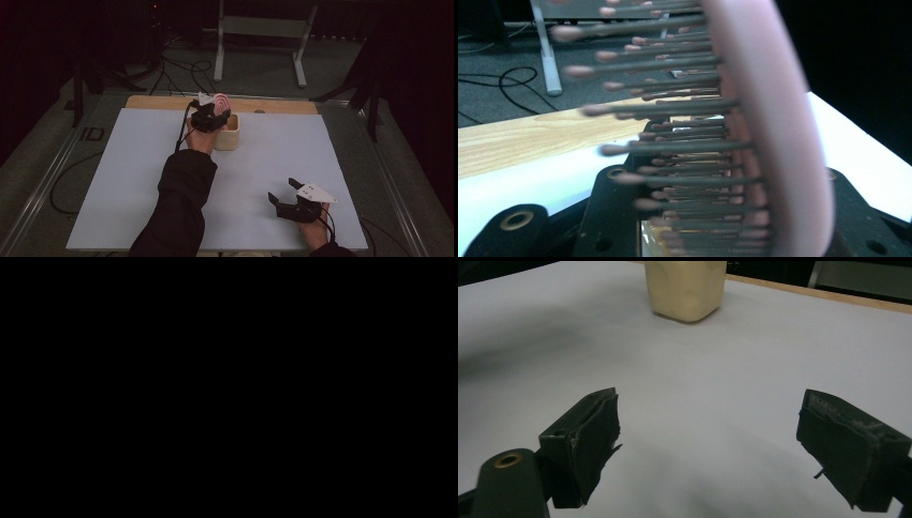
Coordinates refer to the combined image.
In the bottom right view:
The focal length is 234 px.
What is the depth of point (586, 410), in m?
0.075
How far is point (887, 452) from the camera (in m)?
0.062
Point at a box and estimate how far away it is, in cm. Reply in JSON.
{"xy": [685, 290], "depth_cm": 26.4}
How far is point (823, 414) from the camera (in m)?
0.080
